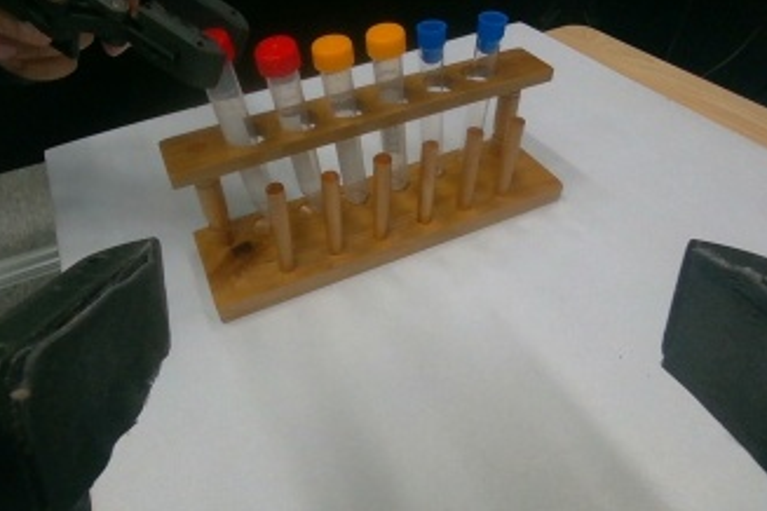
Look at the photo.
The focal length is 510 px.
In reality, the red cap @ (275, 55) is 2.0 centimetres wide.
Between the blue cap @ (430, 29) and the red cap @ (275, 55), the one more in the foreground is the red cap.
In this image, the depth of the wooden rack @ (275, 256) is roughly 30.5 centimetres.
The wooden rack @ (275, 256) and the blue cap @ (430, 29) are 15.8 centimetres apart.
